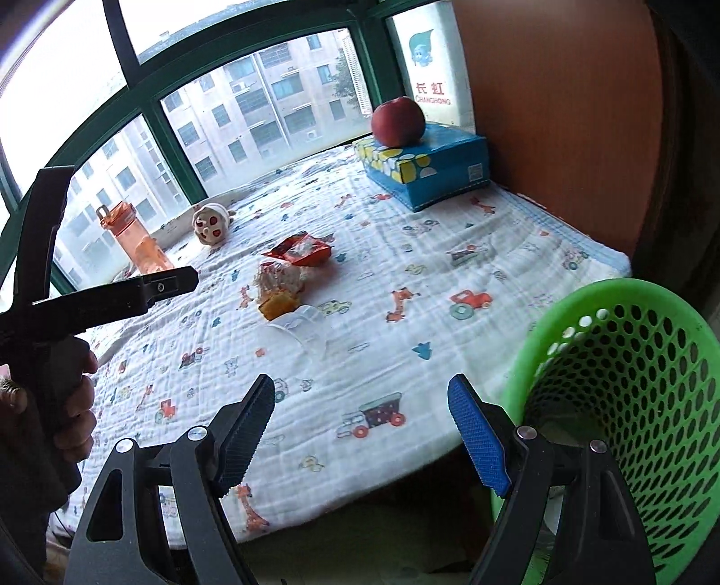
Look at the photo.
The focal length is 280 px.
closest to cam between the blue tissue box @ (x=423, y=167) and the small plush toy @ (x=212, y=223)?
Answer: the blue tissue box
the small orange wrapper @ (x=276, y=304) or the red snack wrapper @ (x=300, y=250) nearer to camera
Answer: the small orange wrapper
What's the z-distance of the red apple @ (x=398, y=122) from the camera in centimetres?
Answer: 34.5 cm
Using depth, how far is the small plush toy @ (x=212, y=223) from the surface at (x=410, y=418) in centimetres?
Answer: 53.1 cm
